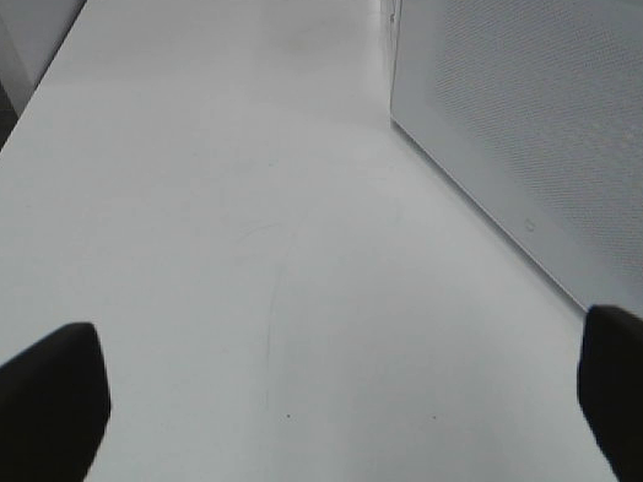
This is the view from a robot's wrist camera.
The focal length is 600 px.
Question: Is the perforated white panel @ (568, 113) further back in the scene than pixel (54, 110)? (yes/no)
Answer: No

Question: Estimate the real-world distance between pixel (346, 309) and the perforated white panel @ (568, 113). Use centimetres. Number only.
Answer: 19.2

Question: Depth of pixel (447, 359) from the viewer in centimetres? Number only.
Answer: 39.9

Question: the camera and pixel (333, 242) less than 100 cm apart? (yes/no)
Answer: Yes

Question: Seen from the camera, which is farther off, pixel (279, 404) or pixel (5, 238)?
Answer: pixel (5, 238)

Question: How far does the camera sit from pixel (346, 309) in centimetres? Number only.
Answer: 42.5

